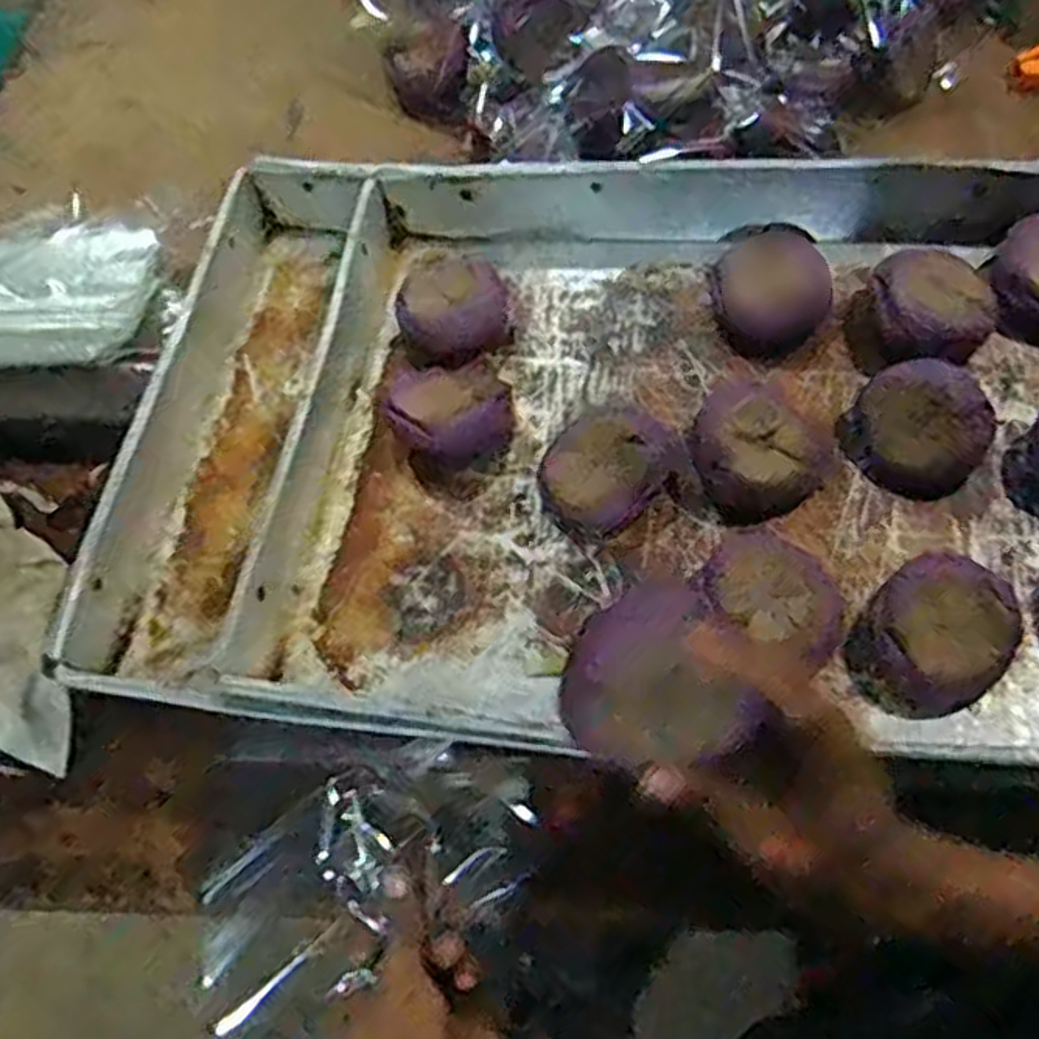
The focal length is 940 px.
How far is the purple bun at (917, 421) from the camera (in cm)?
60.5
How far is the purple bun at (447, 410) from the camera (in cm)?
64.4
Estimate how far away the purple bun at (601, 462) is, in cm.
61.2
